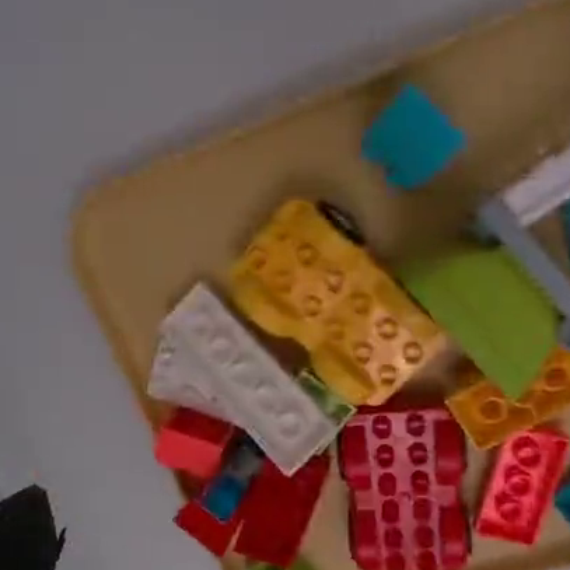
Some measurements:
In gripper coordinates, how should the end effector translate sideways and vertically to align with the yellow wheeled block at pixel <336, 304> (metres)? right 0.007 m and down 0.032 m
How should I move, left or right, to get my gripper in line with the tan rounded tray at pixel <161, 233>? left
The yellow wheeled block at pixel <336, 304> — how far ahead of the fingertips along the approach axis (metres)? about 0.154 m
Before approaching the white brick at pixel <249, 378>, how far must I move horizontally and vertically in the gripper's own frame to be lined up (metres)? left 0.034 m and down 0.068 m
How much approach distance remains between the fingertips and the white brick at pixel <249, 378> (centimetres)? about 14.9 cm
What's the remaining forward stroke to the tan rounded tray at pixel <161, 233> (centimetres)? about 19.1 cm
